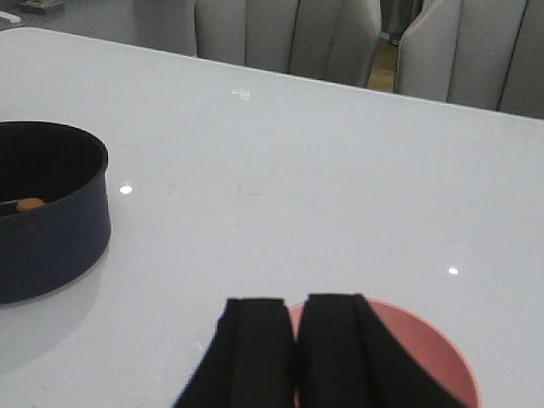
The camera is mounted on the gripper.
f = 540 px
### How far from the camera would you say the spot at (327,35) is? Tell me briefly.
Maybe 134.9 centimetres.

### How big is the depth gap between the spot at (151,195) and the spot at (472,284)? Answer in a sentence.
Depth difference is 9.7 centimetres.

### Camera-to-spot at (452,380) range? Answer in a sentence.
The spot at (452,380) sits about 33.4 centimetres away.

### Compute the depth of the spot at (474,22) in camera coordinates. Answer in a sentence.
The camera is 120.2 centimetres from the spot at (474,22).

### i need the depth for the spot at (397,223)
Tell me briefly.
Approximately 55.8 centimetres.

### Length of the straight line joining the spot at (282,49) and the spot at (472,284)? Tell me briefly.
approx 107.5 centimetres

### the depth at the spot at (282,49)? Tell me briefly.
143.0 centimetres.

